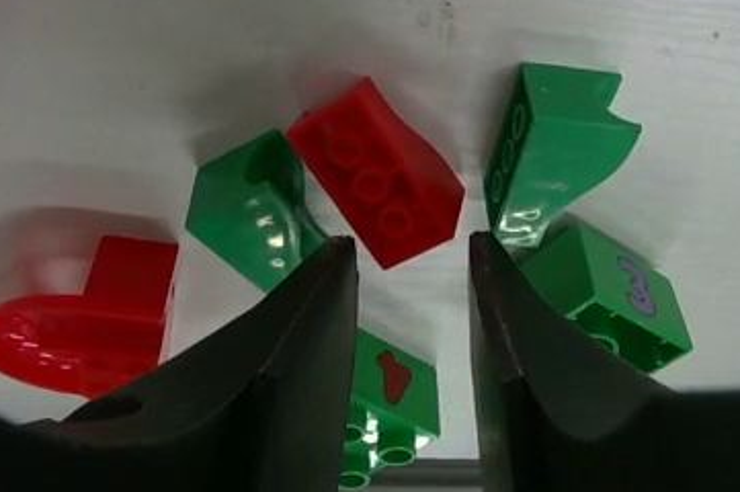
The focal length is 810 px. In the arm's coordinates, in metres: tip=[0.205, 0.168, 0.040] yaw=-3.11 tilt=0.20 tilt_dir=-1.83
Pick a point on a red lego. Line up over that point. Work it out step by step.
Red lego: at (384, 175)
Where the gripper would land: (411, 242)
Offset right in the picture ~ -0.005 m
Offset up in the picture ~ 0.014 m
Picture right, in the arm's axes = (cos(yaw), sin(yaw)) = (cos(-3.11), sin(-3.11)) = (-1.000, -0.032)
Picture up, in the arm's axes = (-sin(yaw), cos(yaw)) = (0.032, -1.000)
Move = offset right * picture right + offset up * picture up = -0.005 * (-1.000, -0.032) + 0.014 * (0.032, -1.000) = (0.005, -0.014) m
New position = tip + move = (0.205, 0.168) + (0.005, -0.014) = (0.210, 0.154) m
Distance to move = sqrt(0.005**2 + (-0.014)**2) = 0.015 m
Lined up to begin with (within 0.02 m)? 0.015 < 0.02, so yes
